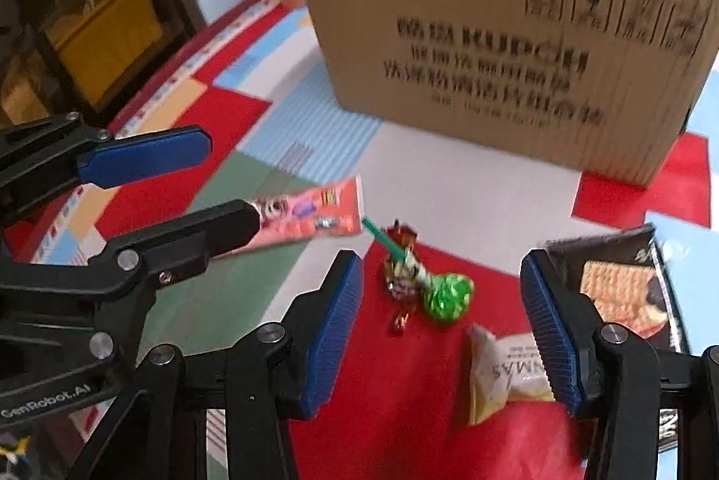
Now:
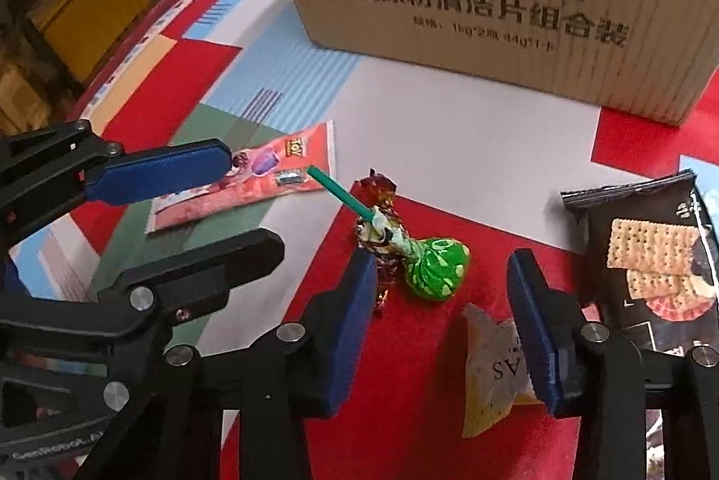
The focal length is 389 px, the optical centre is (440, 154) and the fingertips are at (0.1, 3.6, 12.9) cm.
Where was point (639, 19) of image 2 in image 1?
[612, 106]
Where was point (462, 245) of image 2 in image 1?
[469, 279]
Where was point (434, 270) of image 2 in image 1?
[448, 298]
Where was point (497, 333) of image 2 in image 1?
[496, 345]
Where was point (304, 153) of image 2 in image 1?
[338, 203]
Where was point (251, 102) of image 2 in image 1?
[286, 154]
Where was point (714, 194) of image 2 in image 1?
[672, 243]
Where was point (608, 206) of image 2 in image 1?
[583, 252]
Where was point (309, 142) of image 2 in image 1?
[341, 194]
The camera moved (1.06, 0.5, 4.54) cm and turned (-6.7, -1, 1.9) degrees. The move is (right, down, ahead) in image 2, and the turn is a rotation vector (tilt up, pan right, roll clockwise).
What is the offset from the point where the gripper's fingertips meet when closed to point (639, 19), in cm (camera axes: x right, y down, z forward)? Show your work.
Match in image 1: (612, 106)
Lens distortion: too large to triangulate
Depth ≈ 13.5 cm
Right of the camera ≈ 8.0 cm
Down from the camera ≈ -5.4 cm
Offset = (right, down, depth) - fingertips = (8.0, -5.4, 13.5) - (0.1, 3.6, 12.9) = (7.9, -9.0, 0.6) cm
Is that point where the fingertips would close? no
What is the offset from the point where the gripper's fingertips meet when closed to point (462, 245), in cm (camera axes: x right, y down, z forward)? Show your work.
Match in image 1: (469, 279)
Lens distortion: small
With the camera's turn undone = (469, 279) rotated by (6.7, 1, -1.9) degrees = (478, 229)
Shift in x = 478 - 462 = 16 px
Pixels from centre = 478 - 440 = 38 px
Depth = (focal length · move right - pixels from centre · move ahead) / shift = (389 · 1.06 - 38 · 4.54) / 16 = (412.34 - 172.52) / 16 = 239.82 / 16 = 15.0 cm
Right of the camera = (x - centre x) · depth / focal length = (462 - 440) · 15.0 / 389 = 0.8 cm
Down from the camera = (y - centre y) · depth / focal length = (245 - 154) · 15.0 / 389 = 3.5 cm
Offset = (right, down, depth) - fingertips = (0.8, 3.5, 15.0) - (0.1, 3.6, 12.9) = (0.7, -0.1, 2.1) cm
Is that point where the fingertips would close? no
